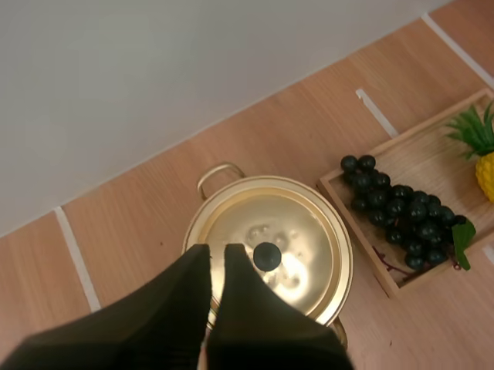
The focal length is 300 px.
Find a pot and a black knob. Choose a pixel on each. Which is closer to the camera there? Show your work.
Pot: at (292, 233), depth ≈ 30.7 cm
Black knob: at (266, 252), depth ≈ 27.7 cm
Comparison: 27.7 < 30.7
Closer to the camera: black knob
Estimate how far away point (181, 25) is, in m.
0.266
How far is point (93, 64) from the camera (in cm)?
25.3
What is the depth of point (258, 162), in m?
0.412
